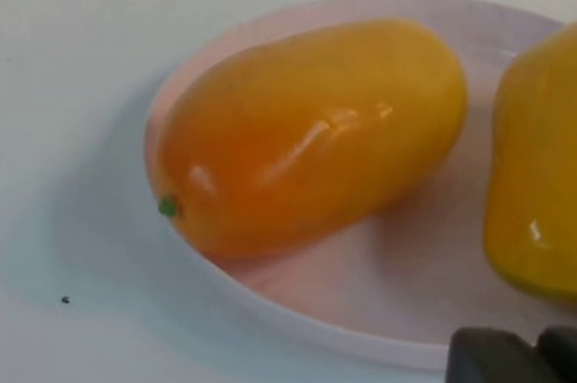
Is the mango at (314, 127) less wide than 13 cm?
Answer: Yes
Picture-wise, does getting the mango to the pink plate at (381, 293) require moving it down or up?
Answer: Down
